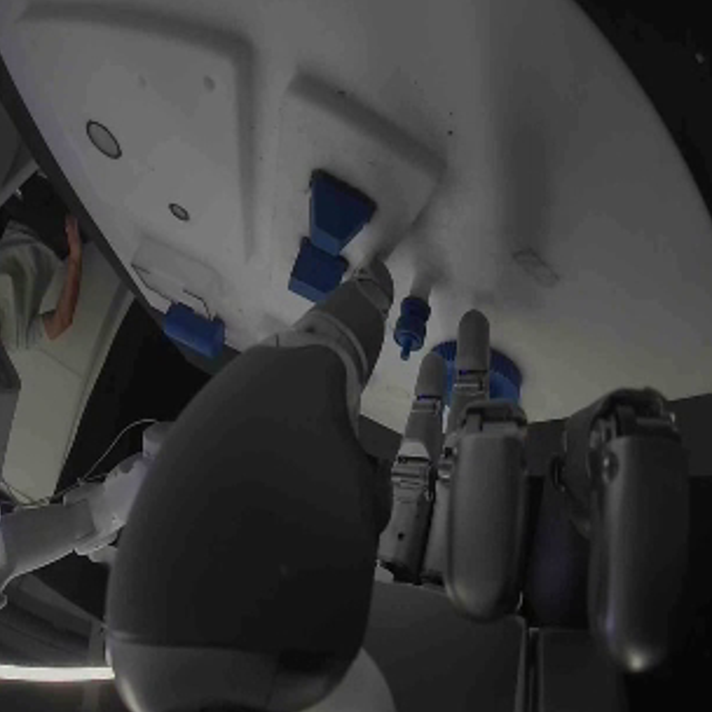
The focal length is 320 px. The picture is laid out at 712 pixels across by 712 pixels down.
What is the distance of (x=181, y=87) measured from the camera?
0.279 ft

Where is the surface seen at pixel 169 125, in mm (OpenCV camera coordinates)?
(-70, -72, 100)

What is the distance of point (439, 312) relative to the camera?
0.160 meters

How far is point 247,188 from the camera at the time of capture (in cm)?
12.6

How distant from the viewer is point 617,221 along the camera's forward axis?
7.8cm

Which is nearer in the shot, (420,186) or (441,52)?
(441,52)

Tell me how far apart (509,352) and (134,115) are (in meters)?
0.197

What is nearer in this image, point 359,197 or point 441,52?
point 441,52

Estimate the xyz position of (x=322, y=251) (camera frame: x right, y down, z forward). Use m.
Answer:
(-0.014, -0.036, 0.135)

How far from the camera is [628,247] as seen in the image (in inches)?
3.21

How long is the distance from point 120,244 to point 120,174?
13.3 cm

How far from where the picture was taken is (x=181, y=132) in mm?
102

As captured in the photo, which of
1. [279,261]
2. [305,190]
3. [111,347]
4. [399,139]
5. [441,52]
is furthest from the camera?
[111,347]

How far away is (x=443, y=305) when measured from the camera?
0.154 meters

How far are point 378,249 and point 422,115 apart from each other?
0.049 meters

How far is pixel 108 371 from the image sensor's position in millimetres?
1199

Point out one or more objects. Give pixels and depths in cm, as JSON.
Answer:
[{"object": "small blue peg", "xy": [411, 322], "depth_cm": 13.9}]

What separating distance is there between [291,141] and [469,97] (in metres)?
0.054
